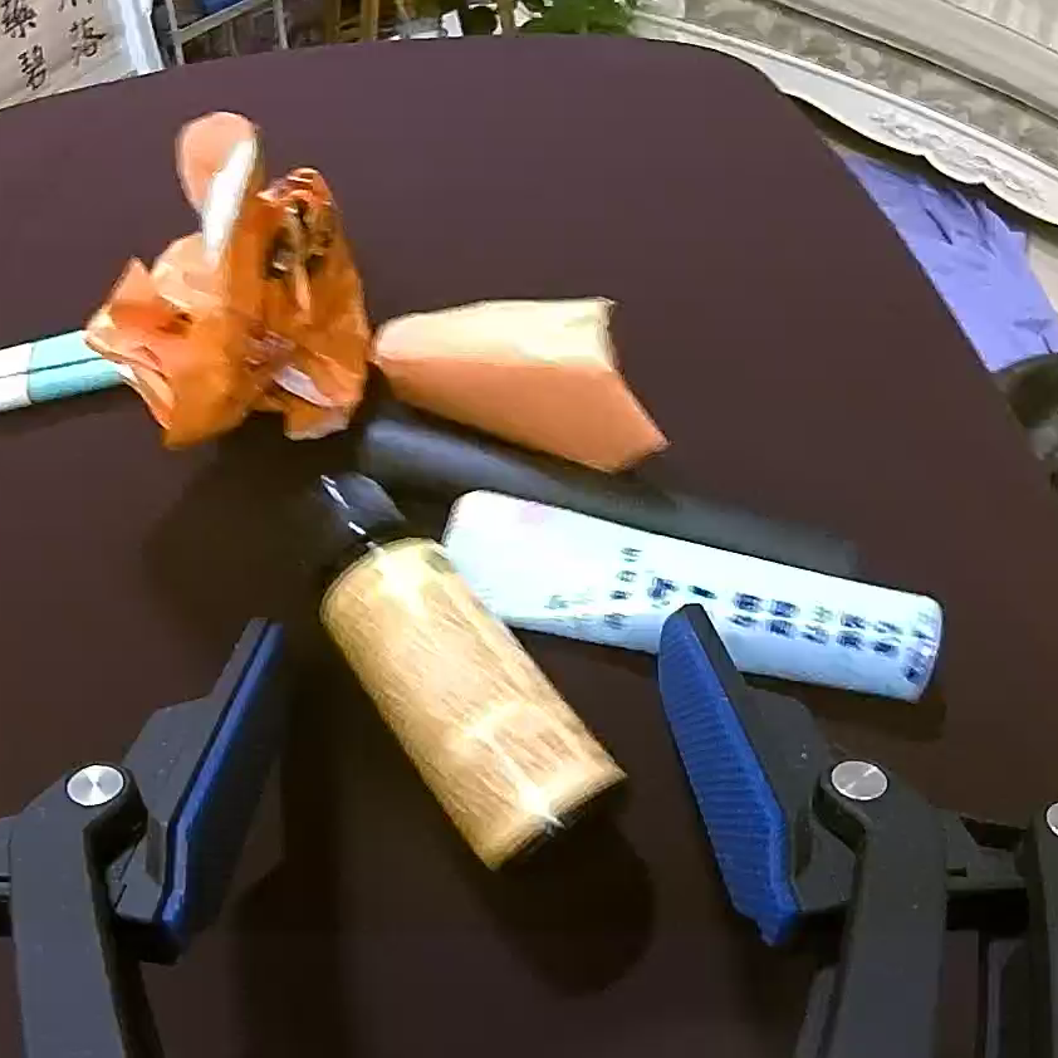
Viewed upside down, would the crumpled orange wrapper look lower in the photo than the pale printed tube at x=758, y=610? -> yes
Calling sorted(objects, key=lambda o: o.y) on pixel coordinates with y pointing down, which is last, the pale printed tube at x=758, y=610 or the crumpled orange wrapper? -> the pale printed tube
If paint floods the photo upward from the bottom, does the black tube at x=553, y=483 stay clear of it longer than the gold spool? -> yes
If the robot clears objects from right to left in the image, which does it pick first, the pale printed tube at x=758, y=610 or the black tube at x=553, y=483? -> the pale printed tube
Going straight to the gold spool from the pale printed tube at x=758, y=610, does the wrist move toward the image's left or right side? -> left
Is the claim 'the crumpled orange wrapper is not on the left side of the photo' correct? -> no
